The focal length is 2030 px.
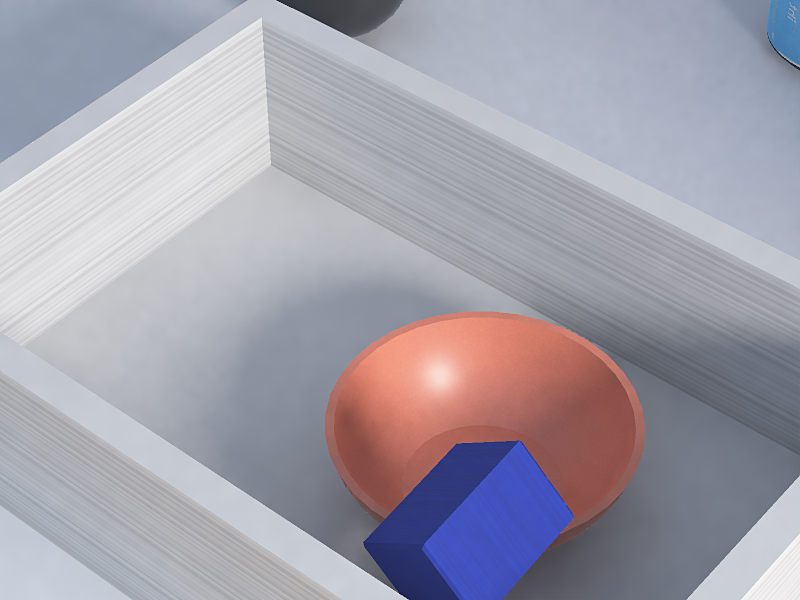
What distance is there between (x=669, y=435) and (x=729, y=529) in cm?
4.5

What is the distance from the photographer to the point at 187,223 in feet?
2.565

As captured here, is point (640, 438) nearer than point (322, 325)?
Yes

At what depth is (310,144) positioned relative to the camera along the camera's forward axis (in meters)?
0.784

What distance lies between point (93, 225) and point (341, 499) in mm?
142

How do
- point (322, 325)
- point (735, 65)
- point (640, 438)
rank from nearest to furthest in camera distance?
point (640, 438)
point (322, 325)
point (735, 65)

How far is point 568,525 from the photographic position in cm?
62.8

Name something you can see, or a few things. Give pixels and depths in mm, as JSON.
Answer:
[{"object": "bowl", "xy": [485, 400], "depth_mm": 702}]

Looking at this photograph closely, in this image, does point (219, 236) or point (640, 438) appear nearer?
point (640, 438)

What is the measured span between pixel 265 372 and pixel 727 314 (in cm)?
16.6

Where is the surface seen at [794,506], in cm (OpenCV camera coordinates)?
(11.4, 6.0, 58.4)

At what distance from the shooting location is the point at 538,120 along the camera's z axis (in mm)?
834

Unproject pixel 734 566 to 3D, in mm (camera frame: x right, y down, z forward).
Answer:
(94, 75, 568)

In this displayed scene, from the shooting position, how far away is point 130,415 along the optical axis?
2.330 ft

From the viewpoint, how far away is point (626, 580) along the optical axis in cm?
65.6

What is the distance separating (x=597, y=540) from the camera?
668 millimetres

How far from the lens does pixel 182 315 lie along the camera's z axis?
0.747m

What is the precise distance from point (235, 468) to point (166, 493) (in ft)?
0.317
